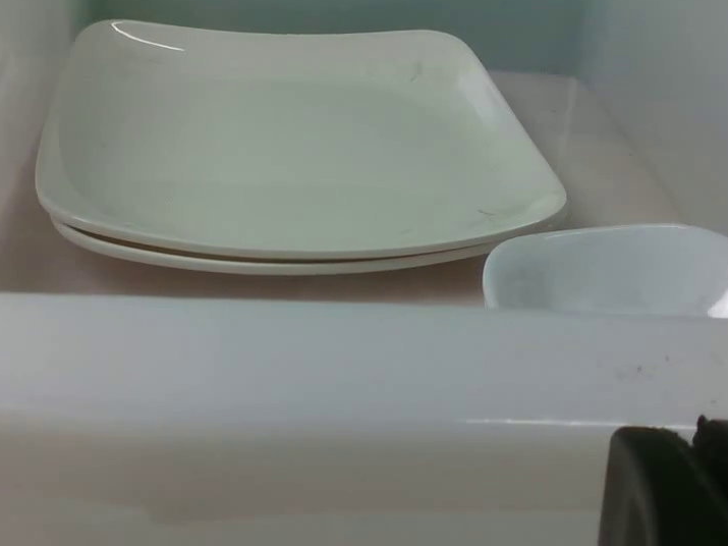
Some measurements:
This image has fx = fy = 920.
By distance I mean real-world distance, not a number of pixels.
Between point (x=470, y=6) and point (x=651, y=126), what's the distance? 0.147 m
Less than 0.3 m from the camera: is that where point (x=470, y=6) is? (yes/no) no
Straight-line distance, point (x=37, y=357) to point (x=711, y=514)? 0.096 m
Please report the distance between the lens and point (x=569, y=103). 0.583 m
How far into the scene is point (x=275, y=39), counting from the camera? 0.562 m
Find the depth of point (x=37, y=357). 0.139 m
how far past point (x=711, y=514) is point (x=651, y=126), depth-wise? 0.427 m
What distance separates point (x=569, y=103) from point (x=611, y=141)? 0.051 m
